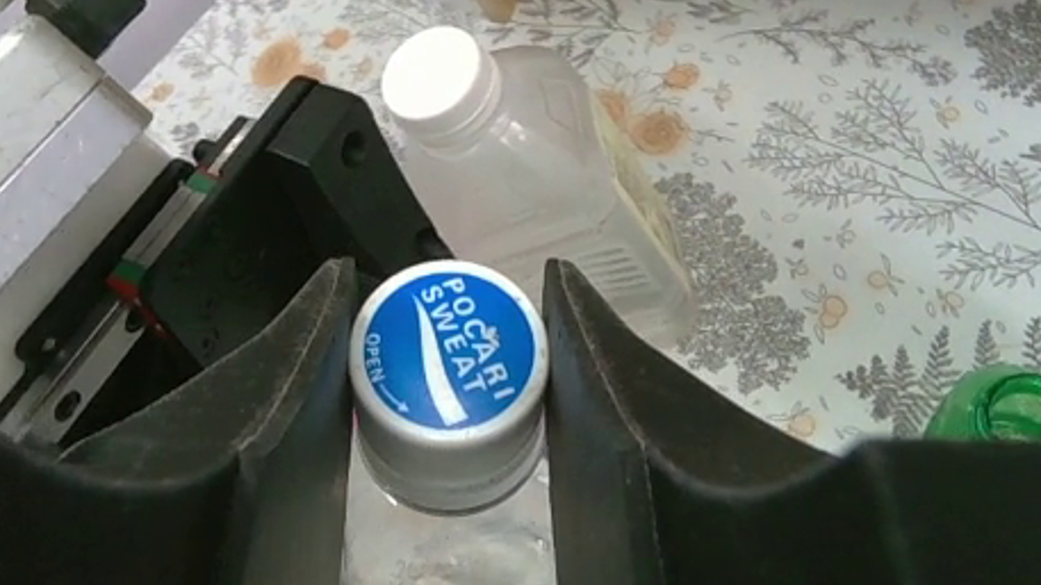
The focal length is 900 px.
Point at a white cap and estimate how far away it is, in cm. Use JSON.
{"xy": [449, 344], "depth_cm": 12.8}
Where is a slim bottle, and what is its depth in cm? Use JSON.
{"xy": [424, 465], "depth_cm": 12.2}
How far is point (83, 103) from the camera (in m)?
0.13
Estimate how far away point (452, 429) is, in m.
0.12
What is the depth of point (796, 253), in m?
0.46
